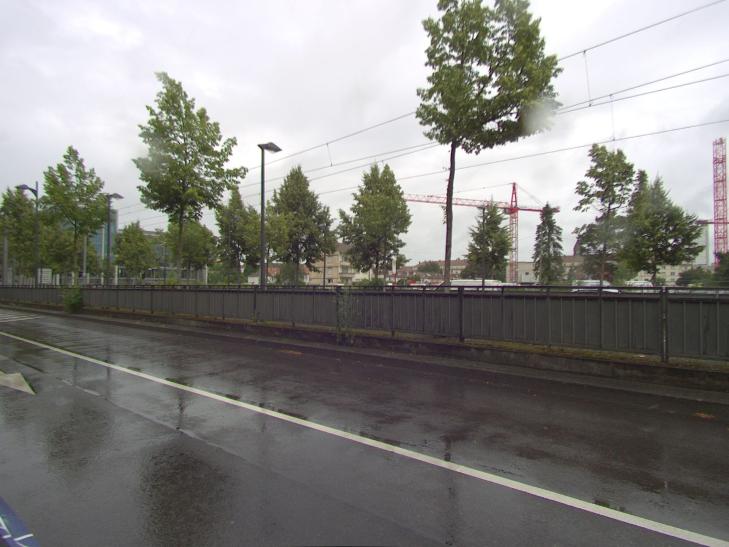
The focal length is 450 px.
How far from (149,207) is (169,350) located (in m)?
4.43

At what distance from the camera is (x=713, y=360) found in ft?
18.8

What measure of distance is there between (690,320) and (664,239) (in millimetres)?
24067

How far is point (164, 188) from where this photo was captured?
14465 mm

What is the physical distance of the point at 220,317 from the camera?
40.9 feet

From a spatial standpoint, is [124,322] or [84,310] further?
[84,310]

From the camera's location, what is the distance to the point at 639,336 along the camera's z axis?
20.1 ft

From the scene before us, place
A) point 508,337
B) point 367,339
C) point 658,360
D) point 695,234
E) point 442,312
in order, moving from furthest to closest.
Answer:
point 695,234 → point 367,339 → point 442,312 → point 508,337 → point 658,360

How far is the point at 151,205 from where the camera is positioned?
14.2 m

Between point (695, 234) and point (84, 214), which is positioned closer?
point (84, 214)

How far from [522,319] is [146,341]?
12817 mm

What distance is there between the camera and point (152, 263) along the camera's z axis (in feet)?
218

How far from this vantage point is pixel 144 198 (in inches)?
579

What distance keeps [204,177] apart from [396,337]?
9.71 metres

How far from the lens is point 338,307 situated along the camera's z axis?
31.1ft

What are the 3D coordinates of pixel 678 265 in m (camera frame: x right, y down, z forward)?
(17.69, -0.41, 26.39)

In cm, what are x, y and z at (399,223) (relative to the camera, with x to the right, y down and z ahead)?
(177, -248, 2315)

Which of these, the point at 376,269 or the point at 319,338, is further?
the point at 376,269

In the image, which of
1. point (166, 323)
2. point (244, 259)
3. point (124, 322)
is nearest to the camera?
point (166, 323)

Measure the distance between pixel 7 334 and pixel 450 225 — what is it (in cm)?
1265

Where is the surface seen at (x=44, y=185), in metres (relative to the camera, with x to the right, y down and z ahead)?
(-14.68, -3.92, 20.26)

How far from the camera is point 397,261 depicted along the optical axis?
37.8m

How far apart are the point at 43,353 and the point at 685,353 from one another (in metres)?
11.0
